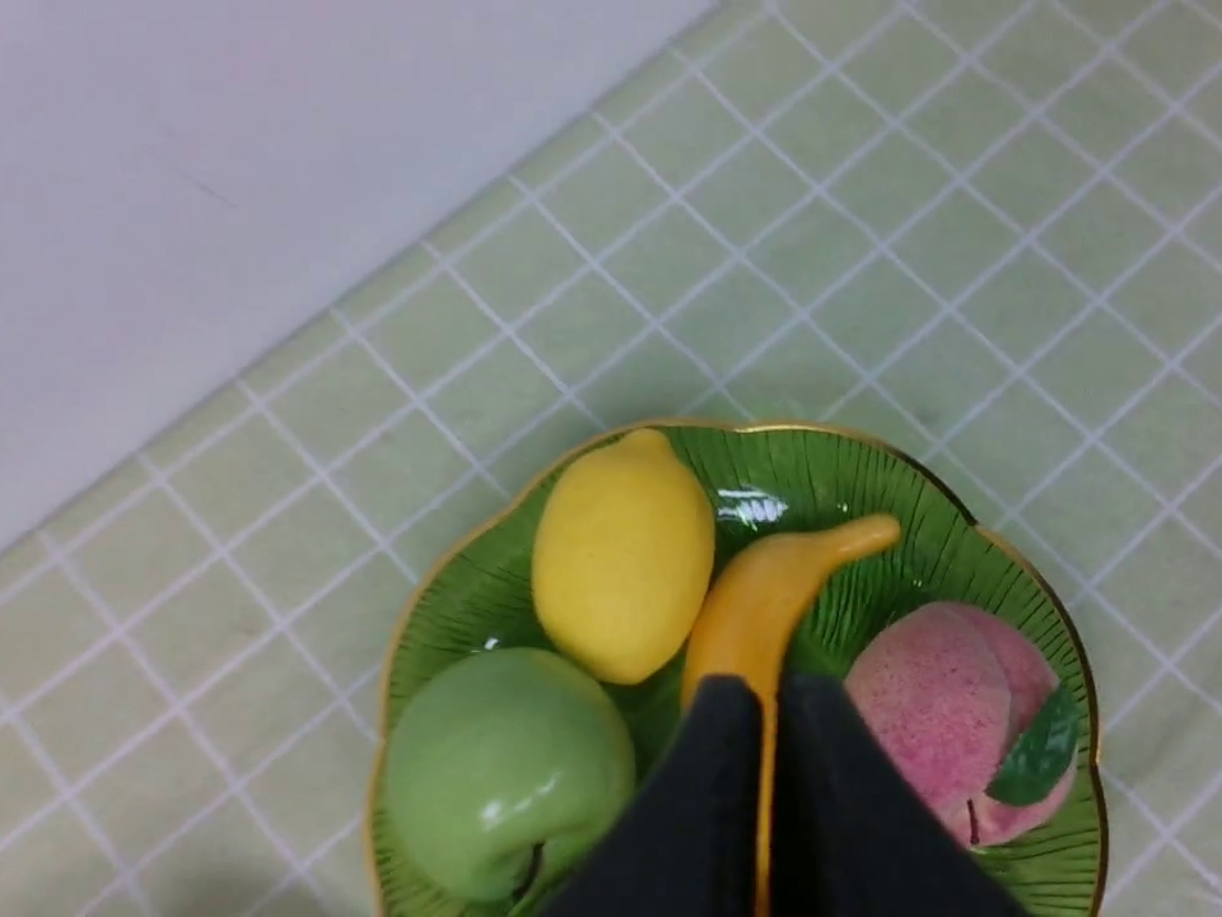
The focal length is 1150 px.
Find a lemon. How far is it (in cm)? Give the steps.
Location: (621, 553)
Opposite edges: (586, 668), (663, 434)
Apparent size = sqrt((663 - 586)**2 + (668 - 434)**2) = 246 px
Actual size ~ 8.3 cm
Depth = focal length * actual size / apparent size = 1150 * 8.3 / 246 = 38.8 cm
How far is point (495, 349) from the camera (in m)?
0.471
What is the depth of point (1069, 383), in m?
0.473
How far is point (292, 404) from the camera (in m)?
0.457
